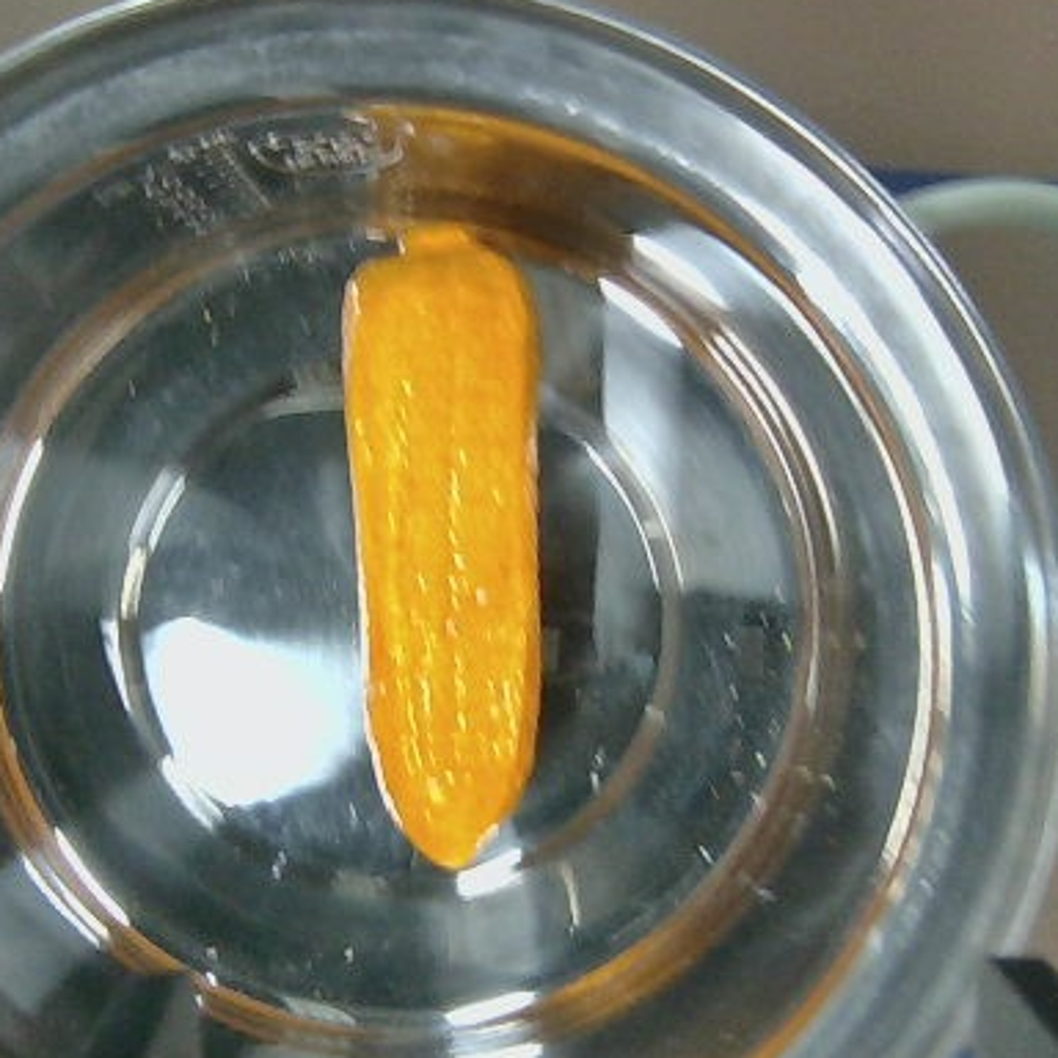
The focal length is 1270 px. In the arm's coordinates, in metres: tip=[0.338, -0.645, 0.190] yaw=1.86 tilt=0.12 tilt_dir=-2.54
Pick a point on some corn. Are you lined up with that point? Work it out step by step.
Corn: at (436, 315)
Spot straight below the gripper: (559, 790)
Offset right in the image ≈ -0.024 m
Offset up in the image ≈ 0.105 m
Image right, in the arm's axes = (cos(yaw), sin(yaw)) = (cos(1.86), sin(1.86)) = (-0.285, 0.958)
Image up, in the arm's axes = (-sin(yaw), cos(yaw)) = (-0.958, -0.285)
Move = offset right · image right + offset up · image up = -0.024 · (-0.285, 0.958) + 0.105 · (-0.958, -0.285) = (-0.094, -0.053) m
New position = tip + move = (0.338, -0.645) + (-0.094, -0.053) = (0.244, -0.698) m
Distance to move = √((-0.094)² + (-0.053)²) = 0.108 m
Lined up (within 0.02 m)? 0.108 ≥ 0.02, so no
